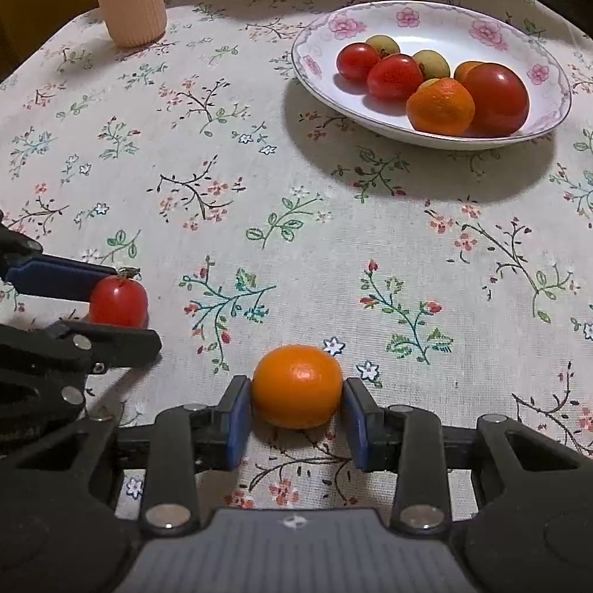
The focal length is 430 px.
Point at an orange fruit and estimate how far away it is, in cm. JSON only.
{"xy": [297, 380], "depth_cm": 13.6}
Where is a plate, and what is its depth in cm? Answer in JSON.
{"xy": [462, 35], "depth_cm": 28.4}
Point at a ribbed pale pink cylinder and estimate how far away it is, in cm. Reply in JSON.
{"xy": [143, 19], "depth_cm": 32.8}
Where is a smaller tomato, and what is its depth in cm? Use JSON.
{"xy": [355, 58], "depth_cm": 25.3}
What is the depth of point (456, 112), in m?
0.198
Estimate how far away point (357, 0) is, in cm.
35.6
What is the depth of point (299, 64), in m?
0.245
